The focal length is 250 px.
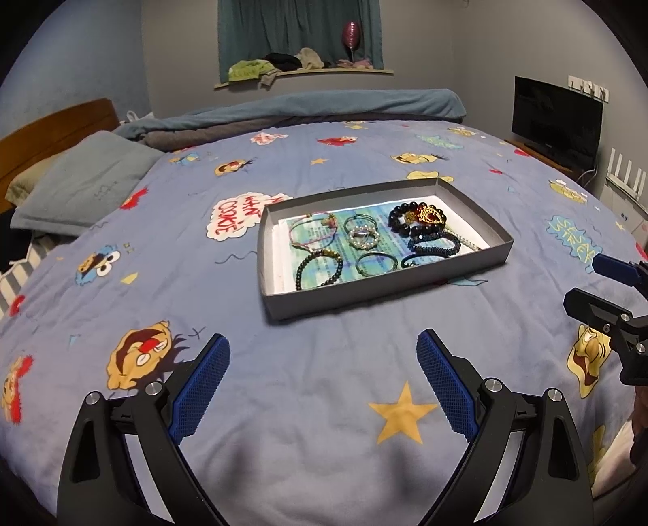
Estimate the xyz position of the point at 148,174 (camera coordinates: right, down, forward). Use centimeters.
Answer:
(-61.2, -32.4, 66.9)

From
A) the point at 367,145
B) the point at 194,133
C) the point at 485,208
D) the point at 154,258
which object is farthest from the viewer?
the point at 194,133

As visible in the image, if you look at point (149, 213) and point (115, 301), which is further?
point (149, 213)

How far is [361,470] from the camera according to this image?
0.129m

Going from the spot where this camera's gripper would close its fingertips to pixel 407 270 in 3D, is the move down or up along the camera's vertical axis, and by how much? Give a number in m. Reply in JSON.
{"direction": "up", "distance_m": 0.032}

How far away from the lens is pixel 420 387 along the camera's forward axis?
0.170 m

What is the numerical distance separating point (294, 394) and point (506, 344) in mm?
192

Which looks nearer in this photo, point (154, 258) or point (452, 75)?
point (154, 258)

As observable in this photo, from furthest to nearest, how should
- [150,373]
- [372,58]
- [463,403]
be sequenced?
[372,58], [150,373], [463,403]

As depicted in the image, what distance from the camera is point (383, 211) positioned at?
14.62 inches

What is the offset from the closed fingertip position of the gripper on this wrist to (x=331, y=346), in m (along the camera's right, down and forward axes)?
(0.006, 0.033, 0.079)

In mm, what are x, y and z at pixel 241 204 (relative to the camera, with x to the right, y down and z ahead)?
(-150, -114, 425)

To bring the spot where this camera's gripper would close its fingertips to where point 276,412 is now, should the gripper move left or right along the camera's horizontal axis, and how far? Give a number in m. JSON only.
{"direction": "left", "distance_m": 0.036}

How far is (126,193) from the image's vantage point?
556 millimetres

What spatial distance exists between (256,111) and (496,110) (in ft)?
5.799

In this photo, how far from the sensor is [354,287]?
0.743 ft

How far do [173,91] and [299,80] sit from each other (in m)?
1.151

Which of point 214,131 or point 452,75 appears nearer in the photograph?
point 214,131

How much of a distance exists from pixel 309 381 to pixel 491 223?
29.5 centimetres

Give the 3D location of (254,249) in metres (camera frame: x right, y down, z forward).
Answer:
(-0.093, -0.025, 0.328)

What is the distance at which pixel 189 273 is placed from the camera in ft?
0.977

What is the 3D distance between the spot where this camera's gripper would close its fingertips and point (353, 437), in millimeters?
91

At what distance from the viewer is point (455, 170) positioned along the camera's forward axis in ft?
1.621

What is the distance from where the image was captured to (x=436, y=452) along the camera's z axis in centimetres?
13.2

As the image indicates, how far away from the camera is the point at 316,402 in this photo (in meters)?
0.169

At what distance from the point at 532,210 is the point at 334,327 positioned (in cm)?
43.7

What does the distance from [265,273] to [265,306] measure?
0.119ft
